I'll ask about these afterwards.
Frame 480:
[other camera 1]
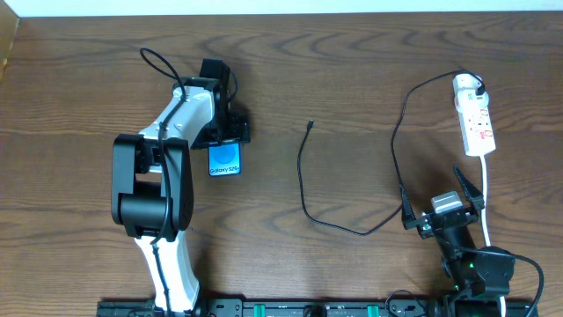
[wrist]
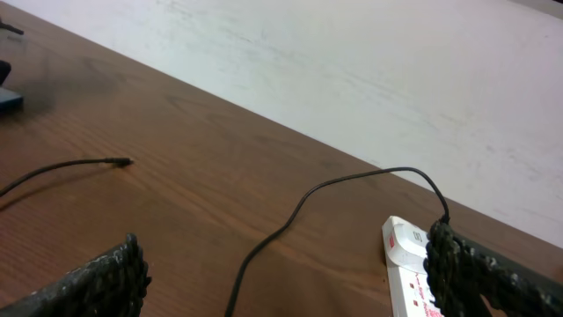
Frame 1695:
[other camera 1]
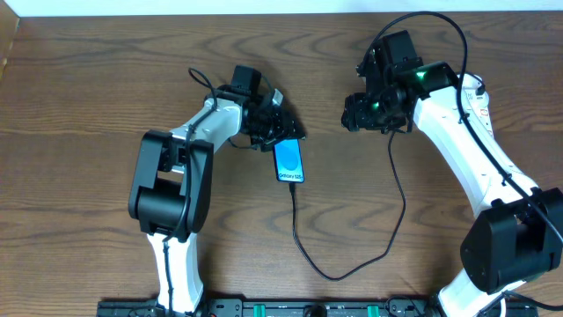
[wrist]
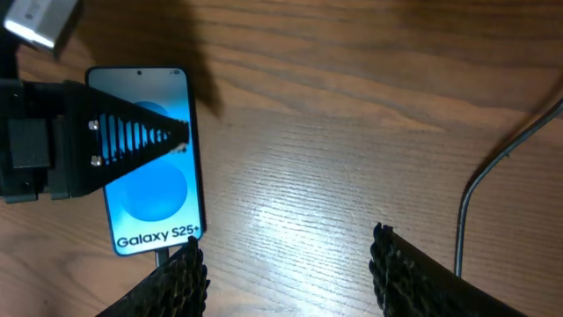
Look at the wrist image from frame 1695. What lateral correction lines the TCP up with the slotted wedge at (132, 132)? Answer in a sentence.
I'd say 0.099 m to the left.
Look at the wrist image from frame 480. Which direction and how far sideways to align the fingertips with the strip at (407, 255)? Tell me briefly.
Roughly 0.145 m to the right.
